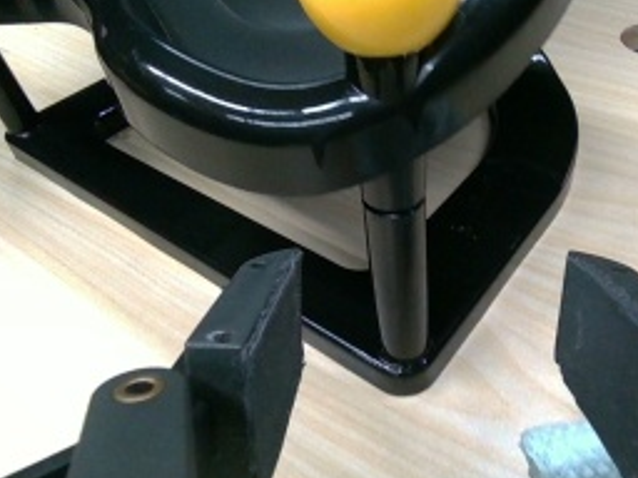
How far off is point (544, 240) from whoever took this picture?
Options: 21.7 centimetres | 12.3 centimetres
21.7 centimetres
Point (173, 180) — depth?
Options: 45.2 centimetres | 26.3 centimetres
26.3 centimetres
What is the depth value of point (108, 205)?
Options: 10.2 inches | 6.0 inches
10.2 inches
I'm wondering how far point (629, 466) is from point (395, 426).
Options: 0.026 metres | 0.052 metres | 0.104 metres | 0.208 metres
0.104 metres
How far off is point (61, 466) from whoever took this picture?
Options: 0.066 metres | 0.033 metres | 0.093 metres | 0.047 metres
0.066 metres
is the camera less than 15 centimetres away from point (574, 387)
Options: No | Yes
Yes
